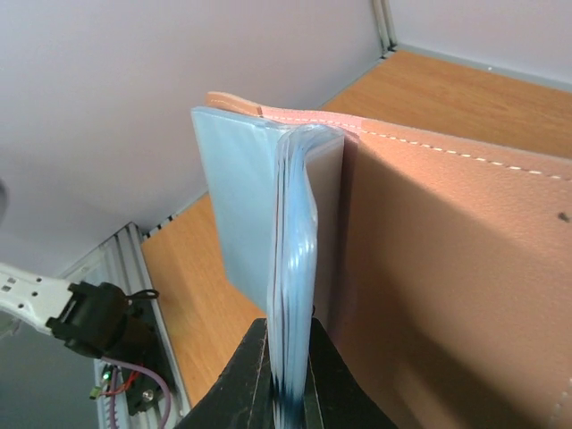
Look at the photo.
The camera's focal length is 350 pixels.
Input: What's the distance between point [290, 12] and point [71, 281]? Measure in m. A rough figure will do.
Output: Looks like 0.71 metres.
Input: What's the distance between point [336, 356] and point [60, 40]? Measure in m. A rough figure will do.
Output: Looks like 0.67 metres.
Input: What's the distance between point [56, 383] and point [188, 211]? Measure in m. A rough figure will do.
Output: Looks like 0.37 metres.
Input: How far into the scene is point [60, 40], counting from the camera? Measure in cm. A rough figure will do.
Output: Estimated at 54 centimetres.
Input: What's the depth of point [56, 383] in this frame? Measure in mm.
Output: That's 570 millimetres.
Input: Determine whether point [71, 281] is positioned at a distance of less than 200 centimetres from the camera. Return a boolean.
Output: True
